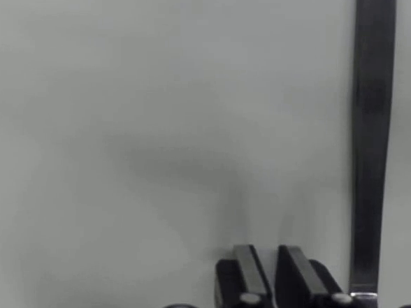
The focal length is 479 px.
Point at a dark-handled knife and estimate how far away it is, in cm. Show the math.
Position in the image: (372, 108)
Edge pixels: (351, 133), (389, 134)
Apparent span = √((389 − 351)² + (134 − 133)²) = 38 px
Actual span ≈ 1.2 cm
Depth = focal length × actual span ÷ apparent span = 479 × 1.2 ÷ 38 = 15.1 cm
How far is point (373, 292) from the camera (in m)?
0.169
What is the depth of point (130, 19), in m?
0.153
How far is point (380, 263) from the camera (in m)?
0.167
